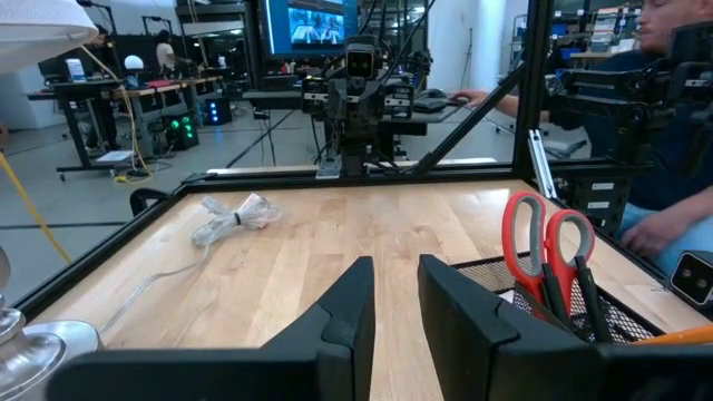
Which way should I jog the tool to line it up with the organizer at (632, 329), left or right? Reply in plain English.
The organizer at (632, 329) lies to the gripper's right.
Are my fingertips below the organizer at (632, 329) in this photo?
No.
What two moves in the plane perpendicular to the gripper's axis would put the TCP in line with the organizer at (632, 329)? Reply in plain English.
To line the gripper up with the organizer at (632, 329) in its own frame, it should move 25.7cm right and 17.9cm down.
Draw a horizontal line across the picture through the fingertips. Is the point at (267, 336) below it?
Yes.
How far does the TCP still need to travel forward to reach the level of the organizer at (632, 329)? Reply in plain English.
Measured along the approach axis, the fingertips are short of the organizer at (632, 329) by 19.1cm.
